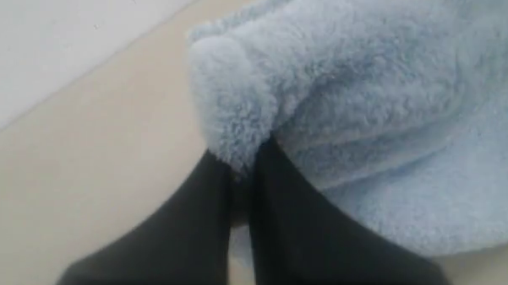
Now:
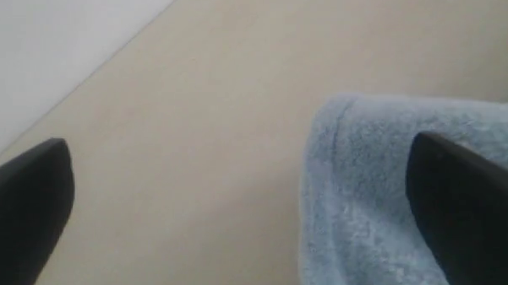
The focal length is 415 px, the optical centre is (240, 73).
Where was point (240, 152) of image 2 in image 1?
[144, 208]
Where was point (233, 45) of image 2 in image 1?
[145, 116]
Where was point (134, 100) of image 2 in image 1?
[42, 161]
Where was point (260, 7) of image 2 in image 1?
[171, 87]
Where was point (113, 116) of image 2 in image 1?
[17, 175]
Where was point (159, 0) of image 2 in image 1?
[77, 70]
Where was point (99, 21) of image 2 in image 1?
[16, 84]
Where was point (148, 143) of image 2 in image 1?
[54, 201]
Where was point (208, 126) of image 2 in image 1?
[116, 186]
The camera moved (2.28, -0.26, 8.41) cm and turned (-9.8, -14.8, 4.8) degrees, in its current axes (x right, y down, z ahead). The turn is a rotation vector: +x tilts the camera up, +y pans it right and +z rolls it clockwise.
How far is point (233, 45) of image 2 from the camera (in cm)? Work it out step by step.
Same point in image 1: (145, 116)
Lens distortion: small
Without the rotation = (145, 116) rotated by (9.8, 14.8, -4.8) degrees = (255, 47)
Disparity in x = 255 - 233 = 22 px
Pixels from centre = 255 - 240 = 15 px
Depth = (focal length · move right - pixels from centre · move ahead) / disparity = (415 · 2.28 - 15 · 8.41) / 22 = (946.2 - 126.15) / 22 = 820.05 / 22 = 37.3 cm
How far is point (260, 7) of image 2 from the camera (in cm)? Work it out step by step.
Same point in image 1: (171, 87)
Lens distortion: small
Without the rotation = (171, 87) rotated by (9.8, 14.8, -4.8) degrees = (277, 17)
Disparity in x = 277 - 260 = 17 px
Pixels from centre = 277 - 240 = 37 px
Depth = (focal length · move right - pixels from centre · move ahead) / disparity = (415 · 2.28 - 37 · 8.41) / 17 = (946.2 - 311.17) / 17 = 635.03 / 17 = 37.4 cm
